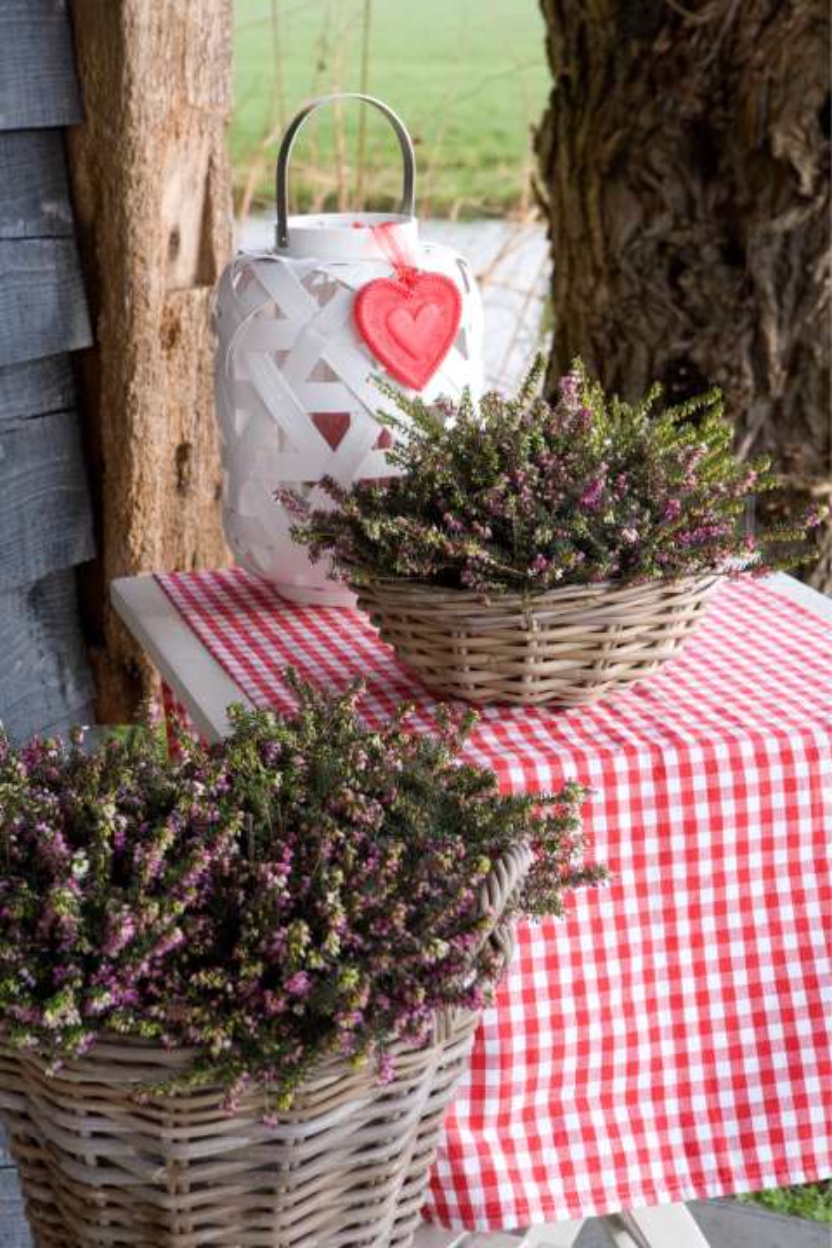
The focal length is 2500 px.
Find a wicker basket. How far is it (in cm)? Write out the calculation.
Location: (538, 637)
Opposite edges: (385, 640), (697, 623)
Size in the image = sqrt((697 - 385)^2 + (640 - 623)^2) = 312 px
True size: about 22.7 cm
Depth = focal length * true size / size in the image = 2500 * 22.7 / 312 = 181.9 cm
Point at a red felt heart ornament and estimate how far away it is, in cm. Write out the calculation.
Location: (409, 323)
Opposite edges: (409, 273), (411, 389)
Size in the image = sqrt((411 - 409)^2 + (389 - 273)^2) = 116 px
True size: about 9.3 cm
Depth = focal length * true size / size in the image = 2500 * 9.3 / 116 = 200.4 cm
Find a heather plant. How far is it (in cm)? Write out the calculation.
Location: (552, 496)
Opposite edges: (286, 501), (817, 517)
Size in the image = sqrt((817 - 286)^2 + (517 - 501)^2) = 531 px
True size: about 38.5 cm
Depth = focal length * true size / size in the image = 2500 * 38.5 / 531 = 181.3 cm
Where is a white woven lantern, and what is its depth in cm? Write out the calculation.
Location: (319, 364)
Opposite edges: (264, 576), (385, 104)
Size in the image = sqrt((385 - 264)^2 + (576 - 104)^2) = 487 px
True size: about 39.4 cm
Depth = focal length * true size / size in the image = 2500 * 39.4 / 487 = 202.3 cm
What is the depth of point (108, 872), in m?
1.54
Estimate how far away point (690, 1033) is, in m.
1.83
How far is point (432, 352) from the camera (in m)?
2.01
